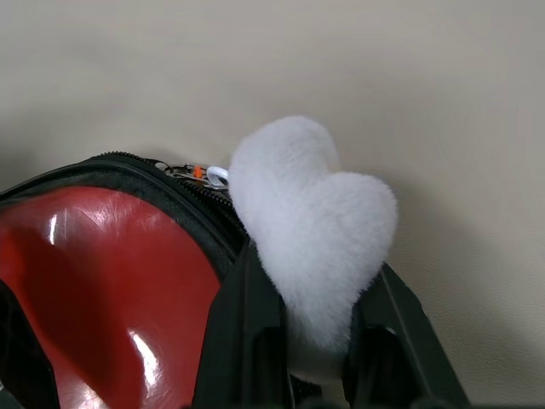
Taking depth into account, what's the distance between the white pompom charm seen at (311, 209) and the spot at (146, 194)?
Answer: Approx. 3.1 inches
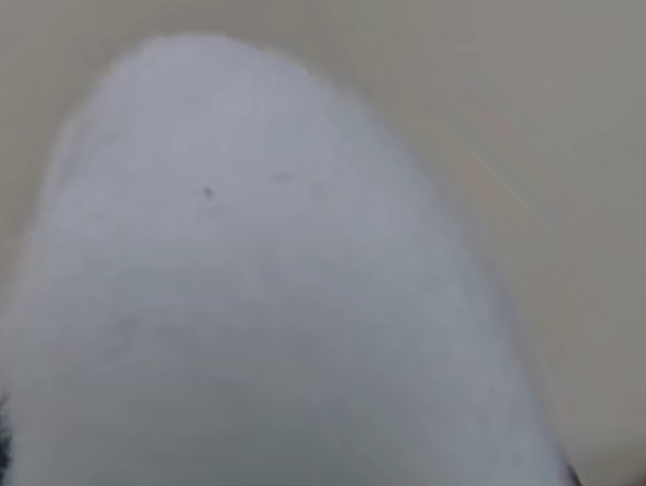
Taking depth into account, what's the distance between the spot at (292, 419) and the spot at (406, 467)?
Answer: Approx. 0.6 inches
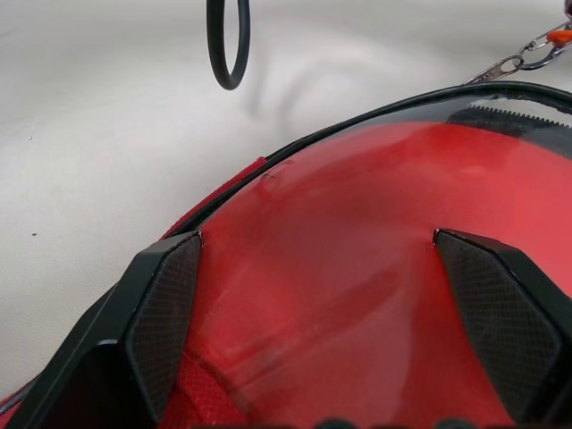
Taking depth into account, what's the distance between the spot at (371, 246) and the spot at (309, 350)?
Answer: Approx. 1.4 inches
